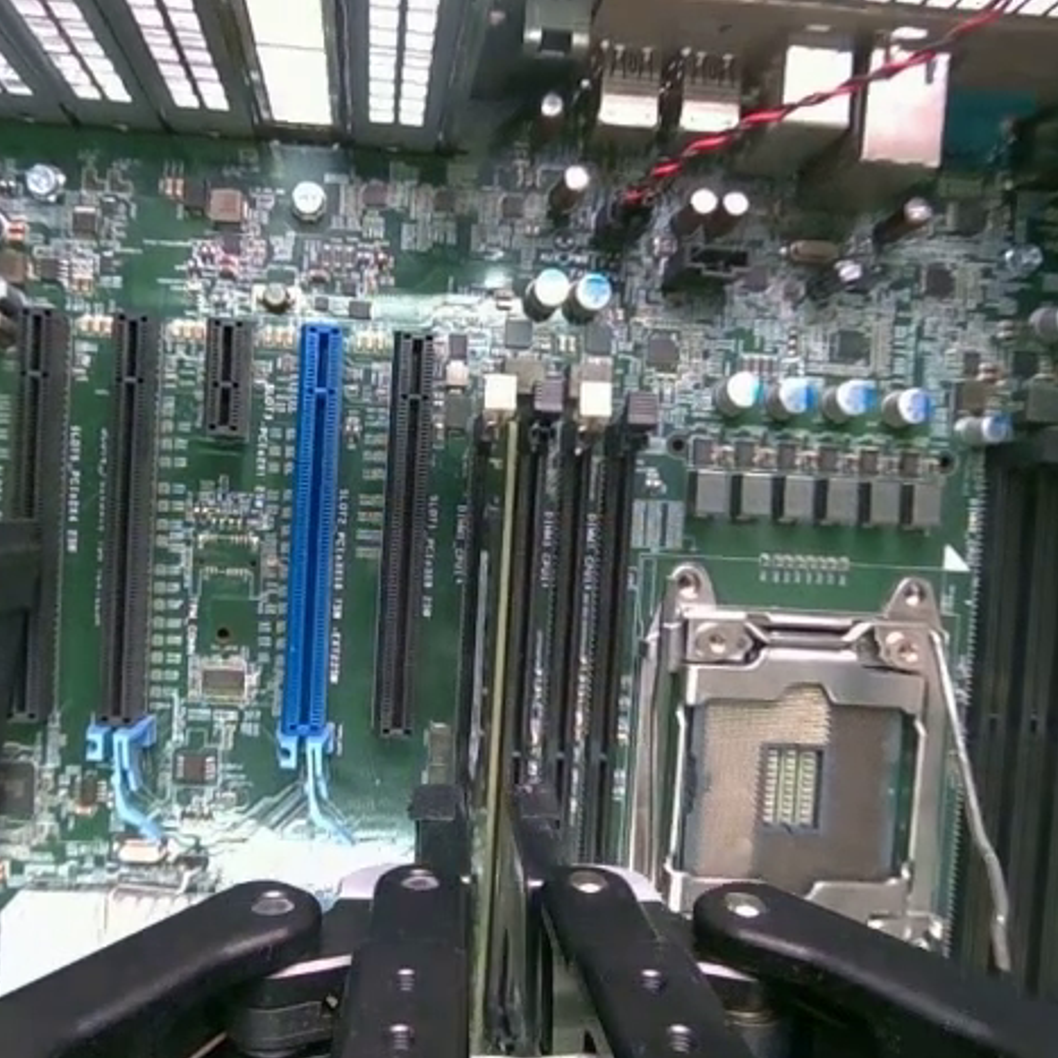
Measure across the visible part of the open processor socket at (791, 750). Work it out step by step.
Actual size ≈ 7.6 cm
Endpoints: (640, 739), (945, 762)
Apparent size = √((945 − 640)² + (762 − 739)²) = 306 px
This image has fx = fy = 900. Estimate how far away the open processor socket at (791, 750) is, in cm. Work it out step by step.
Distance from the camera = focal length × actual size / apparent size = 900 × 7.6 / 306 = 22.4 cm
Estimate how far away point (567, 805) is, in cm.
20.8
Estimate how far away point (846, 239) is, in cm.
21.1
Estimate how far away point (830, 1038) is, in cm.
9.0
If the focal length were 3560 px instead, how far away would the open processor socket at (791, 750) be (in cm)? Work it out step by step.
Distance from the camera = focal length × actual size / apparent size = 3560 × 7.6 / 306 = 88.4 cm
